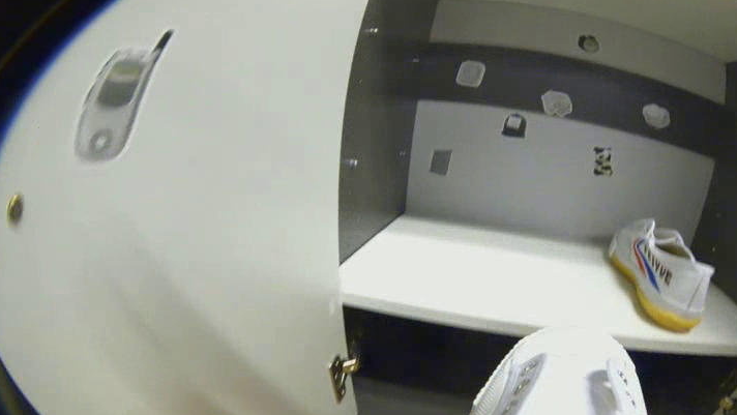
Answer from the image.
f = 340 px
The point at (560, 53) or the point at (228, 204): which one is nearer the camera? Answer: the point at (228, 204)
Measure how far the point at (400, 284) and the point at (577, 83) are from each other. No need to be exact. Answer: 42 centimetres
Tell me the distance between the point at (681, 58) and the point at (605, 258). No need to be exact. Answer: 41 centimetres
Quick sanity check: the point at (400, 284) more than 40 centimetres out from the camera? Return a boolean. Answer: false
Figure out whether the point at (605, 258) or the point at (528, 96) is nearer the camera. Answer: the point at (605, 258)
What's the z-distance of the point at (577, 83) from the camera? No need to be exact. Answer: 40 centimetres
